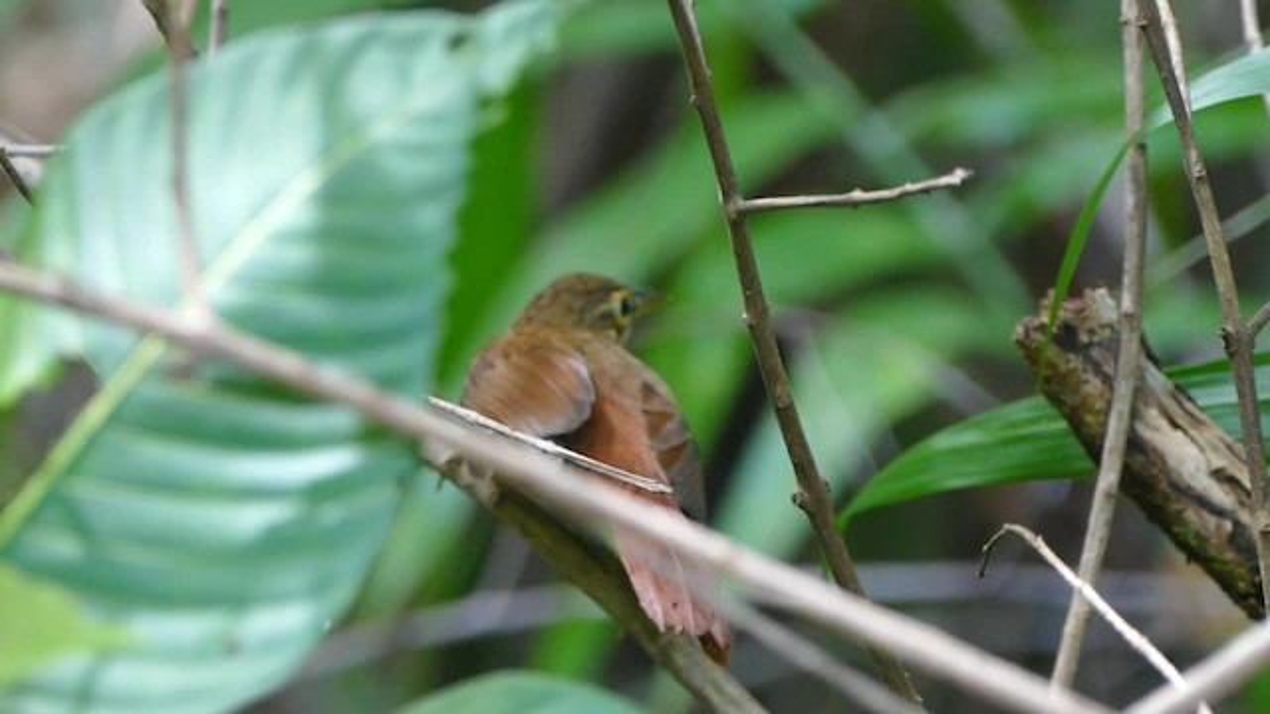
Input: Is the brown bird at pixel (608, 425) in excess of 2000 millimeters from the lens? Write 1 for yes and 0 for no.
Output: 0
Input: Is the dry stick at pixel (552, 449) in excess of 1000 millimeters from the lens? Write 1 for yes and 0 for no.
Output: 0
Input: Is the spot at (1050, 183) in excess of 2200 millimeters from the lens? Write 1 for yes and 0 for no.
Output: 0
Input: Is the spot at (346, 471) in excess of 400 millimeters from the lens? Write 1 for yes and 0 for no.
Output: 1
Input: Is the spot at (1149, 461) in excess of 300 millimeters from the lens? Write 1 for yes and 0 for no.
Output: 1
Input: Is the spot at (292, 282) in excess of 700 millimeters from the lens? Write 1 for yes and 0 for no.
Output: 0
